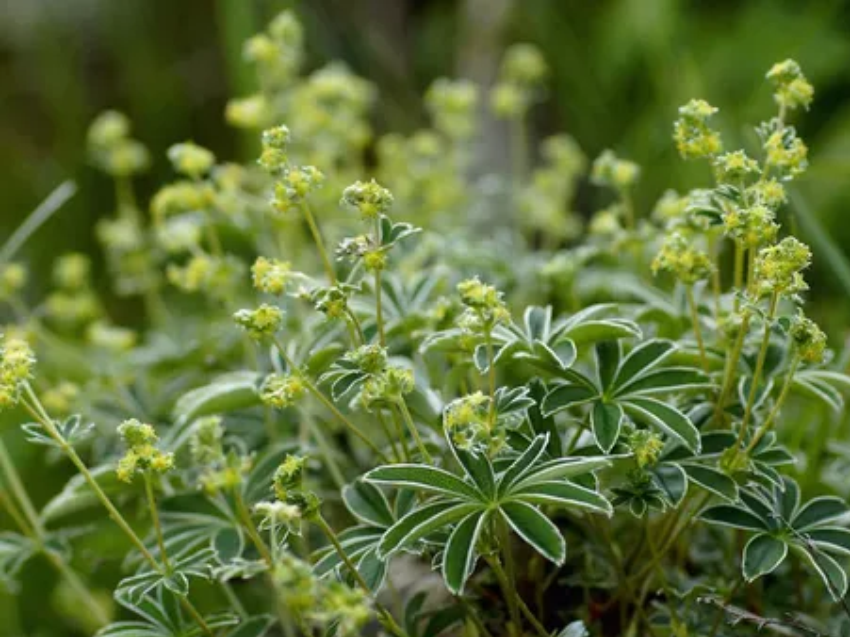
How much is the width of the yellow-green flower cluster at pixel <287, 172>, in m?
0.008 meters
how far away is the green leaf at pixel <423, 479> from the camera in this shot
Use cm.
31.8 centimeters
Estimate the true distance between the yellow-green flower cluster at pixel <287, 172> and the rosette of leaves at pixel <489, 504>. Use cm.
7.4 centimeters
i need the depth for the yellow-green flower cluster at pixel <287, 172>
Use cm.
32.9 centimeters
